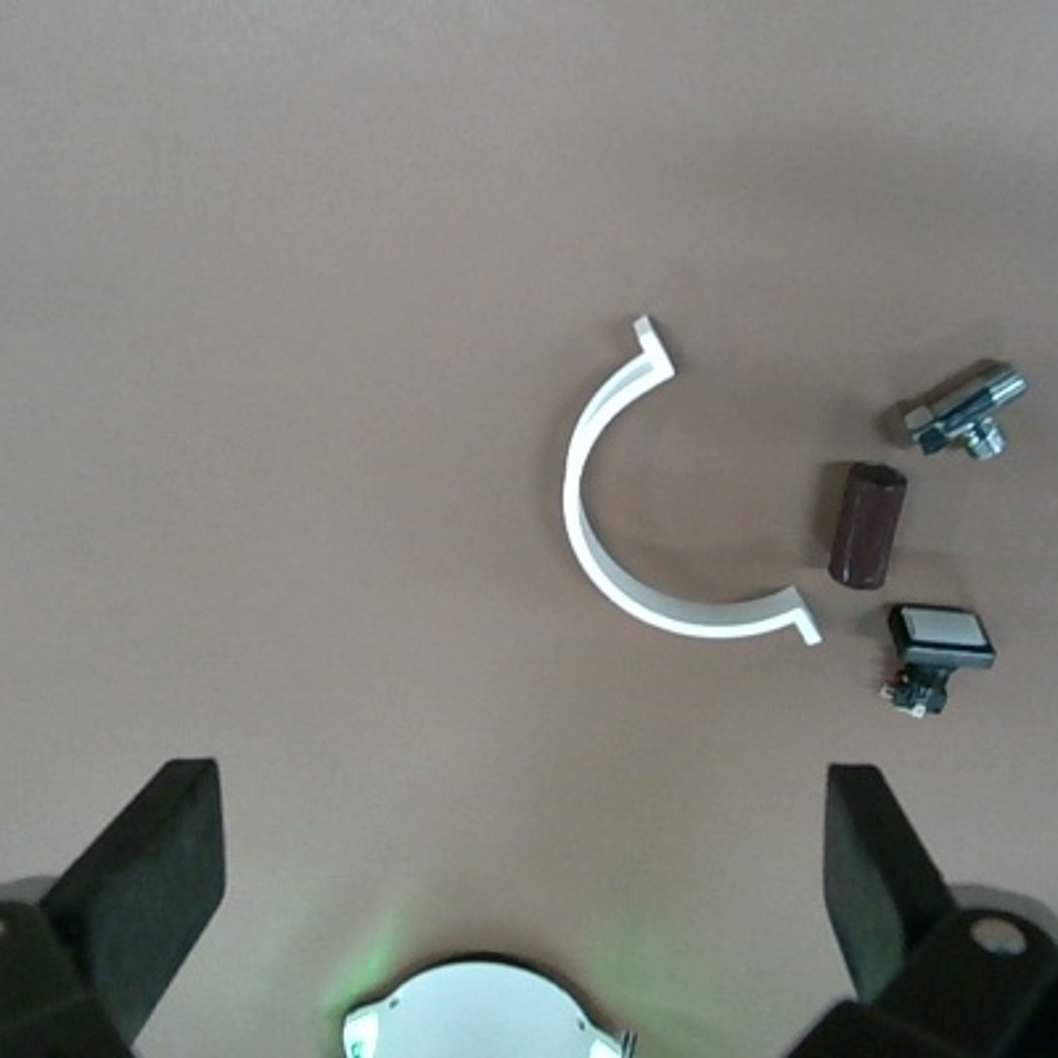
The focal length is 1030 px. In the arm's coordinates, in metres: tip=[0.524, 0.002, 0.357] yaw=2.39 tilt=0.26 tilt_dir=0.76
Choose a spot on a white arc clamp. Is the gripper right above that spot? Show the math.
White arc clamp: at (620, 583)
Where the gripper would land: (576, 307)
Gap right in the picture ≈ 0.021 m
Gap up in the picture ≈ -0.146 m
Picture right, in the arm's axes = (cos(yaw), sin(yaw)) = (cos(2.39), sin(2.39)) = (-0.731, 0.683)
Picture up, in the arm's axes = (-sin(yaw), cos(yaw)) = (-0.683, -0.731)
Move = gap right × picture right + gap up × picture up = 0.021 × (-0.731, 0.683) + (-0.146) × (-0.683, -0.731) = (0.084, 0.121) m
Target = tip + move = (0.524, 0.002) + (0.084, 0.121) = (0.608, 0.123) m
Length of the move = √(0.084² + 0.121²) = 0.147 m
Lined up (within 0.02 m)? 0.147 ≥ 0.02, so no
